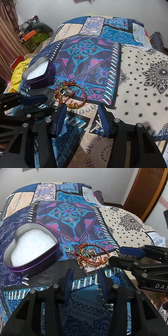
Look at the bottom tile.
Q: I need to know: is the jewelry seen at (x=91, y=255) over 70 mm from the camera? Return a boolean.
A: True
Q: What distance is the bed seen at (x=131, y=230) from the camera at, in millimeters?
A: The camera is 211 mm from the bed seen at (x=131, y=230).
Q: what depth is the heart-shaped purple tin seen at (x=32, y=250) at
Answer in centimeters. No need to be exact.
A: It's 11 cm away.
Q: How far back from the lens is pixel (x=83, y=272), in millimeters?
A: Roughly 132 mm.
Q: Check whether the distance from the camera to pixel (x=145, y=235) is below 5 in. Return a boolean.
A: False
